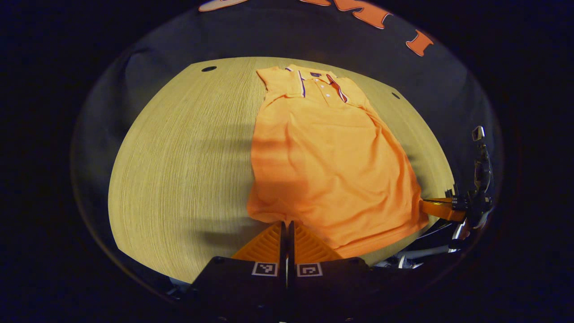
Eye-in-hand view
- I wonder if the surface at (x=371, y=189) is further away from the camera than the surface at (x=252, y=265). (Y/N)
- Y.
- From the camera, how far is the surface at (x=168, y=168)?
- Approximately 169 millimeters.
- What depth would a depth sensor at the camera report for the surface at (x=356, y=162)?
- Approximately 219 millimeters.
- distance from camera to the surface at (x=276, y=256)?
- Approximately 83 millimeters.
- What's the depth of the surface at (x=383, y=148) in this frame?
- Approximately 245 millimeters.
